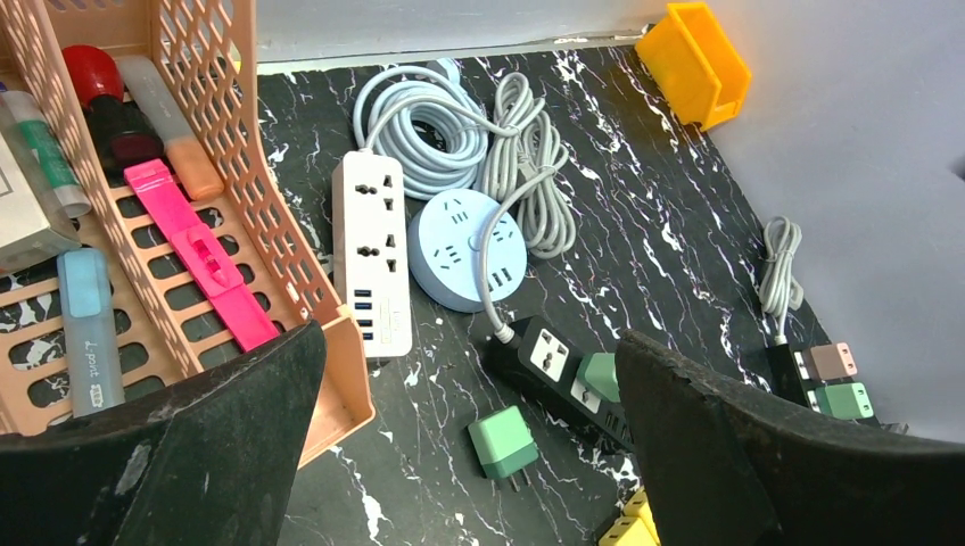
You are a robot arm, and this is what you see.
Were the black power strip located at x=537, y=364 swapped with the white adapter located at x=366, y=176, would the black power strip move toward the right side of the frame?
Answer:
no
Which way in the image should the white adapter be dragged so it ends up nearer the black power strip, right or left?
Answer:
right
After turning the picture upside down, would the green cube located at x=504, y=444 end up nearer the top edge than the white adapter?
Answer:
yes
